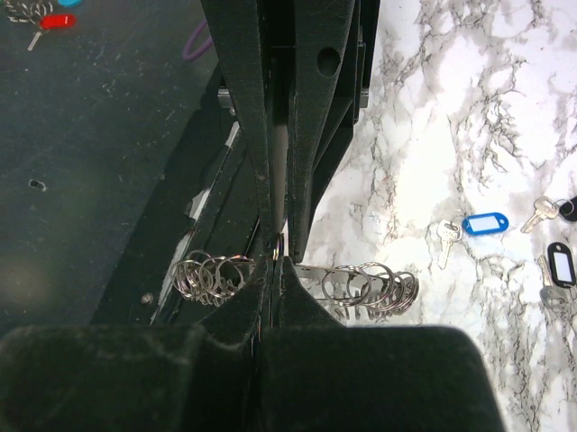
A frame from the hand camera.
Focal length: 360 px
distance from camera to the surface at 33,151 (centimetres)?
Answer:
42.3 centimetres
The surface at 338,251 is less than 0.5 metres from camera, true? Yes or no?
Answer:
Yes
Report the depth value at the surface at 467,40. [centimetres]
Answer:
46.6 centimetres
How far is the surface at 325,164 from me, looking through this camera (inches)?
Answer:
6.8 inches
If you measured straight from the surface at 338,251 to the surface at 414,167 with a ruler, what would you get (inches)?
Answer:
5.2 inches
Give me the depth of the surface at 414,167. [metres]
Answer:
0.402 metres
